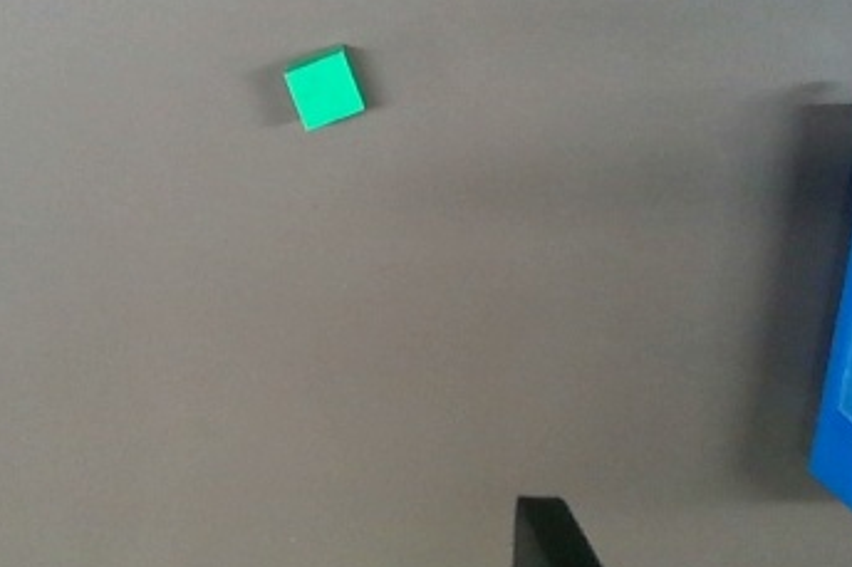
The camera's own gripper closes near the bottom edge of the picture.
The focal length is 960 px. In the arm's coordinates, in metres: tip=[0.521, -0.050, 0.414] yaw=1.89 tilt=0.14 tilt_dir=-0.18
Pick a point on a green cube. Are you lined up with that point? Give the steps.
Green cube: at (323, 85)
Spot straight below the gripper: (323, 153)
Offset right in the picture ≈ 0.001 m
Offset up in the picture ≈ 0.042 m
Picture right, in the arm's axes = (cos(yaw), sin(yaw)) = (cos(1.89), sin(1.89)) = (-0.314, 0.949)
Picture up, in the arm's axes = (-sin(yaw), cos(yaw)) = (-0.949, -0.314)
Move = offset right × picture right + offset up × picture up = 0.001 × (-0.314, 0.949) + 0.042 × (-0.949, -0.314) = (-0.040, -0.012) m
Target = tip + move = (0.521, -0.050) + (-0.040, -0.012) = (0.481, -0.062) m
Length of the move = √((-0.040)² + (-0.012)²) = 0.042 m
Lined up (within 0.02 m)? 0.042 ≥ 0.02, so no
